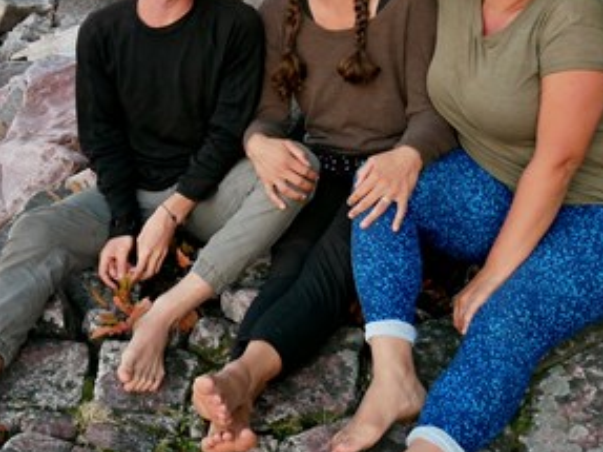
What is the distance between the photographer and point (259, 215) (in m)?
3.59

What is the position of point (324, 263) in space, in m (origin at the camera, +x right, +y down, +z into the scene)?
(0.08, 0.13, 3.49)

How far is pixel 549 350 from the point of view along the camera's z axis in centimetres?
343

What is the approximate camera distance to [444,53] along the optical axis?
3.57m

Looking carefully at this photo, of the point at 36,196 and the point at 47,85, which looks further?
the point at 47,85

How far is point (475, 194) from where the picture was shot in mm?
3542

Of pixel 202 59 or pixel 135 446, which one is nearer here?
pixel 135 446

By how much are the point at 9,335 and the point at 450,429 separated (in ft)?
4.88

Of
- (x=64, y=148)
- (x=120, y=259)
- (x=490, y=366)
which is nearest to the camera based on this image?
(x=490, y=366)

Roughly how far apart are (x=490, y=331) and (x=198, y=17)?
1595 mm

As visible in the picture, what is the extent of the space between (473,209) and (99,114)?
4.82 ft

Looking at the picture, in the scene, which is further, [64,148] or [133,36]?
[64,148]

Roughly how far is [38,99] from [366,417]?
4008 mm

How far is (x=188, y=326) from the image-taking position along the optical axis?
361cm

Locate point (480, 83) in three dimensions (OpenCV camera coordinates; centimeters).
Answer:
(61, -50, 344)

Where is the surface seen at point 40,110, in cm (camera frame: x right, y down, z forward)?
(-171, -75, 622)

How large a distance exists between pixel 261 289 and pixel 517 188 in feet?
3.07

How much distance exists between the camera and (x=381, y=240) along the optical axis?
133 inches

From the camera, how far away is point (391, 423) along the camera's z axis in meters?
3.11

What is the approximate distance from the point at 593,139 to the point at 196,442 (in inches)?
65.0

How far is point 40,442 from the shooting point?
2.99 m

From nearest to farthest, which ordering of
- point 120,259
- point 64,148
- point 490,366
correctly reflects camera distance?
point 490,366 < point 120,259 < point 64,148

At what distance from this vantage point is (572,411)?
3.17 metres
